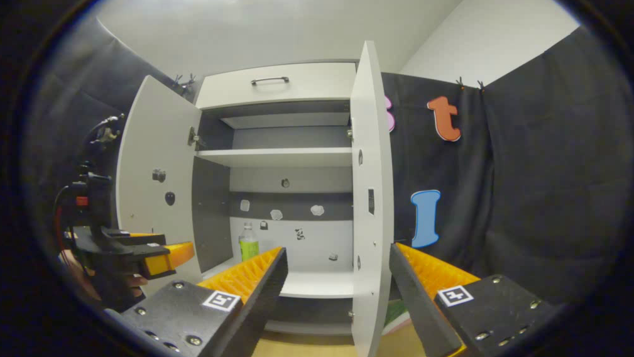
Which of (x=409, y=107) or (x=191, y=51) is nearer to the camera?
(x=409, y=107)

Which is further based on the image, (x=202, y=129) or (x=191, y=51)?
(x=191, y=51)

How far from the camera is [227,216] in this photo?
2.489 ft

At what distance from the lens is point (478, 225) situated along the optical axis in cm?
79.3

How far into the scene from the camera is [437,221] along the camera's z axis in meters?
0.81

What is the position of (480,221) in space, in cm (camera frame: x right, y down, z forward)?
(85.9, 28.4, 79.3)

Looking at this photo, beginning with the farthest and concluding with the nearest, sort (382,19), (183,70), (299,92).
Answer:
(183,70) > (382,19) > (299,92)

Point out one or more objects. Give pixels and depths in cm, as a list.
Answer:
- bottle [248,244]: 63.9 cm

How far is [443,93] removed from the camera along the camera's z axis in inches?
34.58

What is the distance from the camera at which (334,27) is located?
1.56 m

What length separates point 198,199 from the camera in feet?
1.80

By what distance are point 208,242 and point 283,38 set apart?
2.29 meters

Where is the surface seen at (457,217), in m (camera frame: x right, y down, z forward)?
(0.689, 0.234, 0.807)

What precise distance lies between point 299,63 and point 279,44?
1866 mm

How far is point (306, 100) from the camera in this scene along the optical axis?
0.53 meters

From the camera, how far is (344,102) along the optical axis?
1.761ft

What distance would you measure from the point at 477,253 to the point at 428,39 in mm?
2383

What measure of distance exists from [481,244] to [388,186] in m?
1.07
